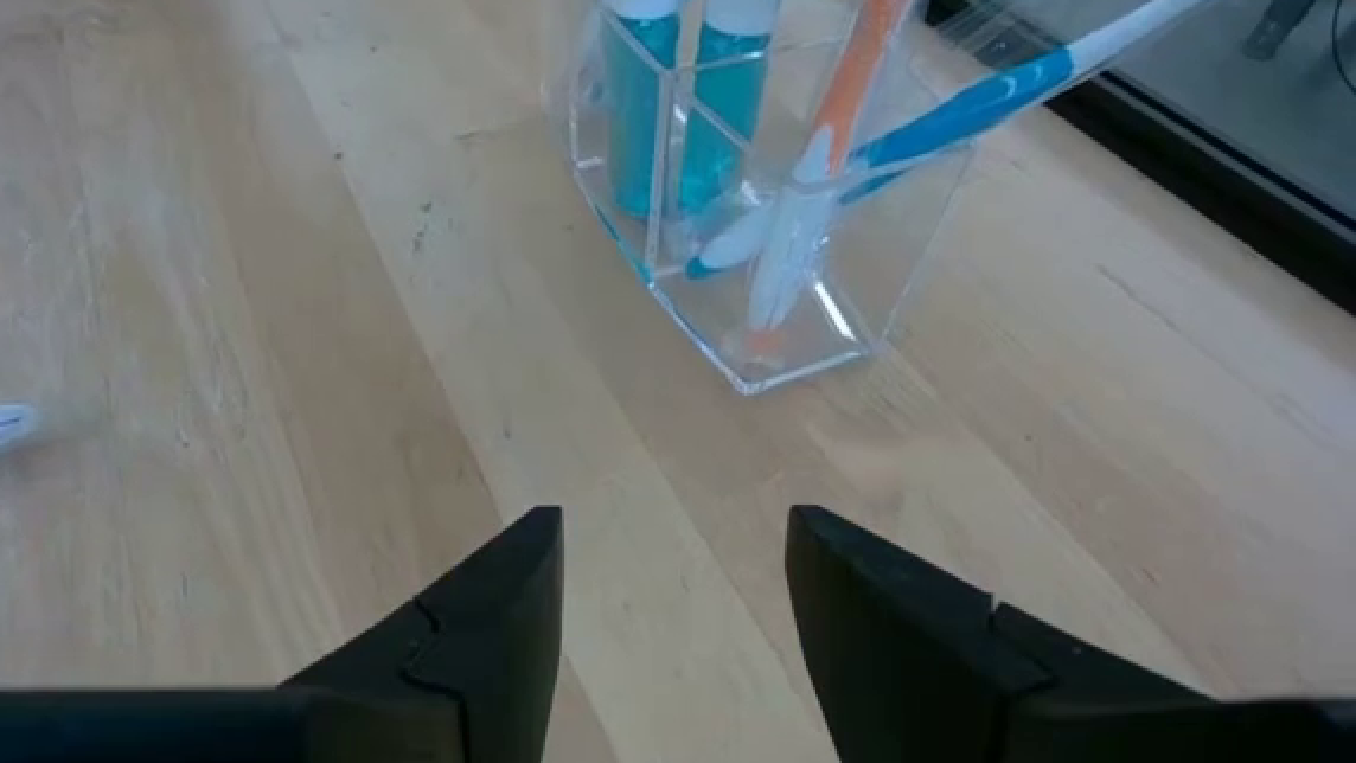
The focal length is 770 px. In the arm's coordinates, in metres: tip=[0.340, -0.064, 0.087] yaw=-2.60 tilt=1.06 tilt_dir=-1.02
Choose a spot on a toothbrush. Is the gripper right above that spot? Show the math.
Toothbrush: pixel (1020, 88)
Going straight down, the gripper lands at: (650, 732)
Offset right in the image: about 0.087 m
Offset up in the image: about 0.113 m
Image right, in the arm's axes = (cos(yaw), sin(yaw)) = (cos(-2.60), sin(-2.60)) = (-0.857, -0.516)
Image up, in the arm's axes = (-sin(yaw), cos(yaw)) = (0.516, -0.857)
Move = offset right * image right + offset up * image up = 0.087 * (-0.857, -0.516) + 0.113 * (0.516, -0.857) = (-0.016, -0.142) m
New position = tip + move = (0.340, -0.064) + (-0.016, -0.142) = (0.324, -0.206) m
Distance to move = sqrt((-0.016)^2 + (-0.142)^2) = 0.143 m
Lined up (within 0.02 m)? 0.143 >= 0.02, so no
